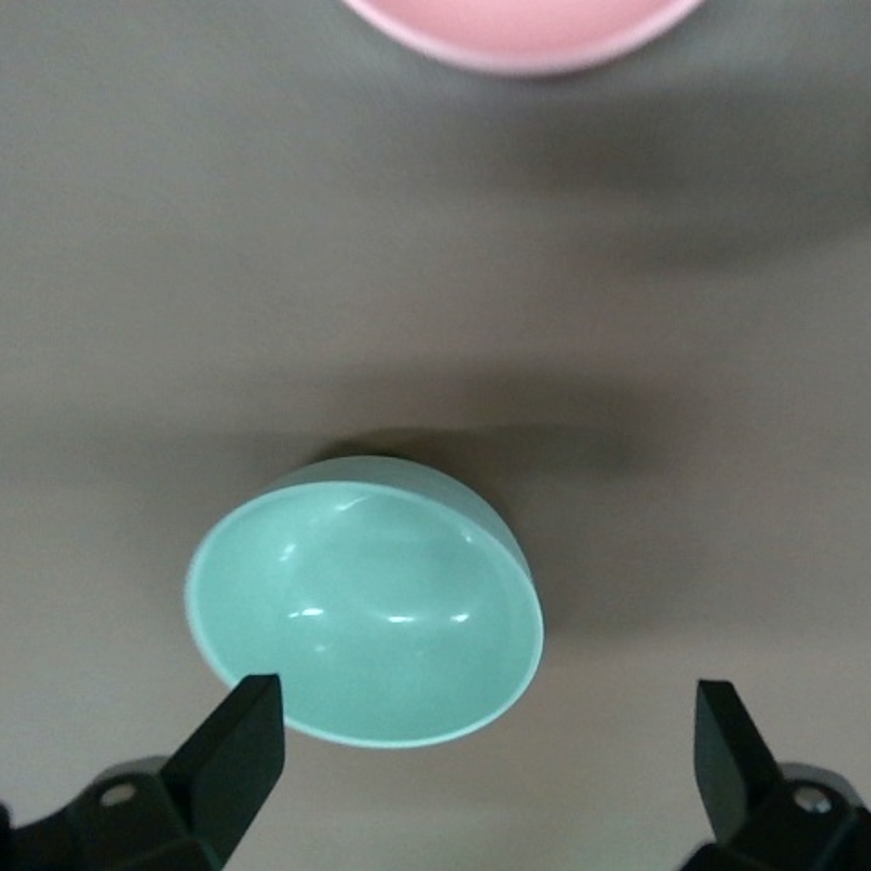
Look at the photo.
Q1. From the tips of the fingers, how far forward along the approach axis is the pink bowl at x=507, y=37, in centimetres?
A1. Around 5.1 centimetres.

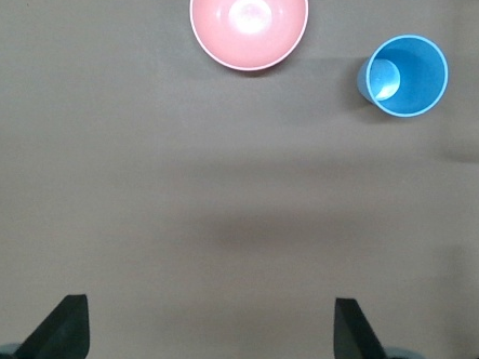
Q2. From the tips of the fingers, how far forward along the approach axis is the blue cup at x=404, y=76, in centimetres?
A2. Around 36.6 centimetres.

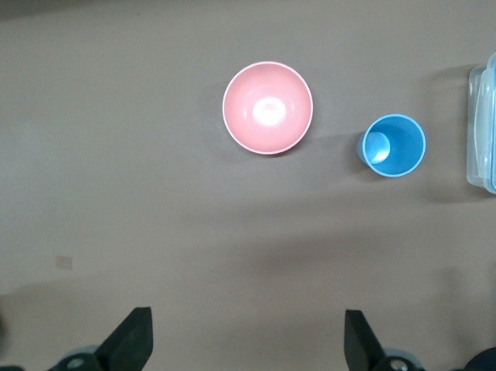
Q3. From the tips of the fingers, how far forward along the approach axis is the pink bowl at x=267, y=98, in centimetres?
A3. Around 38.7 centimetres.

